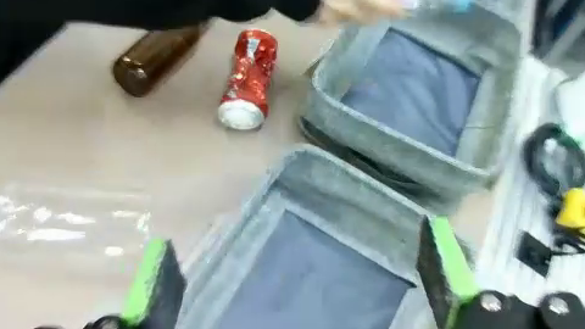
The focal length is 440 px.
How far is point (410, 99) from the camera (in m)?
0.580
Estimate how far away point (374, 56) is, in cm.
60.9
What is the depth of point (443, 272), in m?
0.113
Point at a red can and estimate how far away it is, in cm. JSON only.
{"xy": [244, 110], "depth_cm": 47.0}
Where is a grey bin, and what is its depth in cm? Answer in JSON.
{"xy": [306, 299], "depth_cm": 41.1}
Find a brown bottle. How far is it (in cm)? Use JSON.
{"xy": [156, 53], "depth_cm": 48.3}
